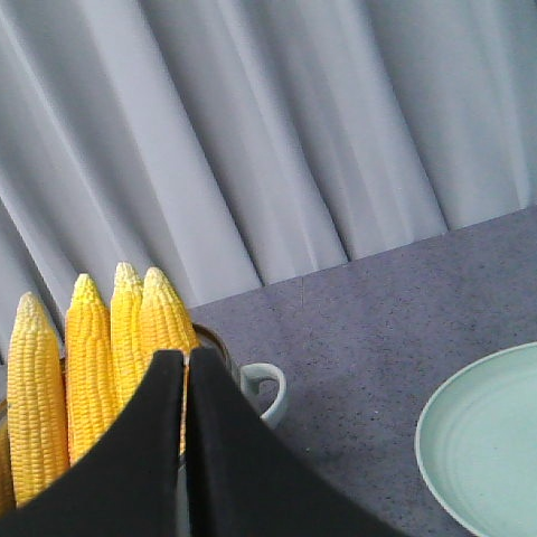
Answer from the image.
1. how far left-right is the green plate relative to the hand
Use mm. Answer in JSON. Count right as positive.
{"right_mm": 218}
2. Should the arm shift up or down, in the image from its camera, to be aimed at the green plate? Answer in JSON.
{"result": "down"}
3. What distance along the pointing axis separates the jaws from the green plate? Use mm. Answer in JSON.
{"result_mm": 235}
